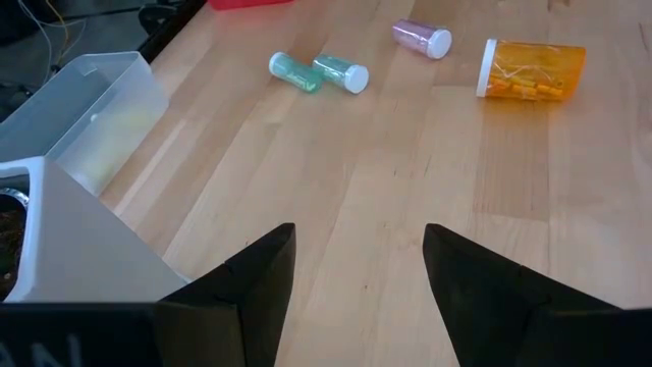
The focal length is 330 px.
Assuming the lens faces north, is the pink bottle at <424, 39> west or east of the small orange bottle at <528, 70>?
west

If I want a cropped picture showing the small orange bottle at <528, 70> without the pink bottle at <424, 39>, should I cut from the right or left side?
left

